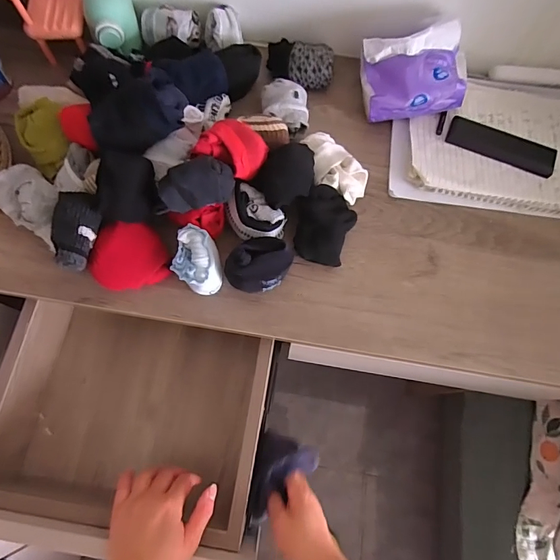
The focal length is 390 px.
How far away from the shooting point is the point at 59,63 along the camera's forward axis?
21.71 inches

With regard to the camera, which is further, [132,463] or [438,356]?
[132,463]

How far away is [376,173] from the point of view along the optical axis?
0.519 metres

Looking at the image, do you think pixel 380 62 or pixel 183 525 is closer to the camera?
pixel 183 525

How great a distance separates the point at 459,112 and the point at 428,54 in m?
0.091

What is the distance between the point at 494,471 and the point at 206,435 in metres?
0.501

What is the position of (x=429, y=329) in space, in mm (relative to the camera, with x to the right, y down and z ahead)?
(173, 58, 457)

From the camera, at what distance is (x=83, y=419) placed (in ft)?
1.788

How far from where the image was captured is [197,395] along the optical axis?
0.565 meters

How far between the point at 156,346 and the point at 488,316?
1.455ft

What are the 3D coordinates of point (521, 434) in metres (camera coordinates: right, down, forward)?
(0.387, 0.247, 0.630)

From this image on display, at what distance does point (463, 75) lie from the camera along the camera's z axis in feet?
1.581

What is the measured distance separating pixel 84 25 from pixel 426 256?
0.532 metres

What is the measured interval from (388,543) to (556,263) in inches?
36.42

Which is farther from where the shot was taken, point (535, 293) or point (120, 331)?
point (120, 331)

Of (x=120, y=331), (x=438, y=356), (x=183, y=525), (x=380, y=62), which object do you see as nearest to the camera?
(x=183, y=525)

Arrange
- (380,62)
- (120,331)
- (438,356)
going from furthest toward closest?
(120,331) > (380,62) > (438,356)

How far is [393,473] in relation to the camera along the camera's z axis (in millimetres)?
1074

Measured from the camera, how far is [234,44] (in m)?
0.527

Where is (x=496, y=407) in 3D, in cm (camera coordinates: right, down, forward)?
(38.2, 22.4, 69.4)

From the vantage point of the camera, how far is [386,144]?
53.2 cm

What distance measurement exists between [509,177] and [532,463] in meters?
0.431

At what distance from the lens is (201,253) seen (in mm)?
427
